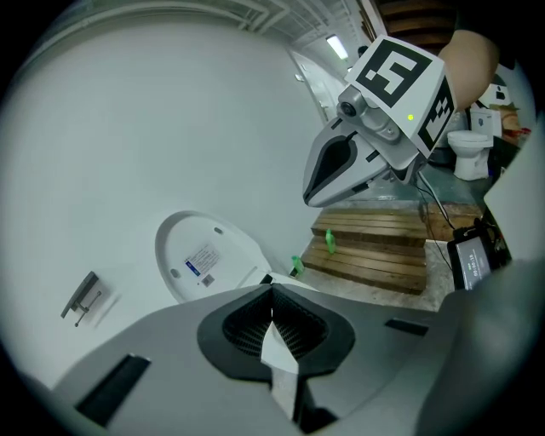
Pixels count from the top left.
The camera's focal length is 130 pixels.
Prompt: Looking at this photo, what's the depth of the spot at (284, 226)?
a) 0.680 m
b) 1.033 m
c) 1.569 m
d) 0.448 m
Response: b

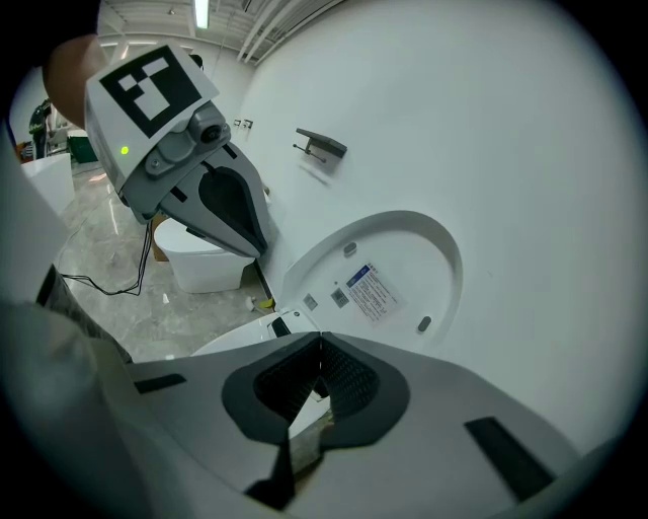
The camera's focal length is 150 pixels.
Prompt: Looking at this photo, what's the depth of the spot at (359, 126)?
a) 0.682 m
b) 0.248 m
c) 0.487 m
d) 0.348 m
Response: c

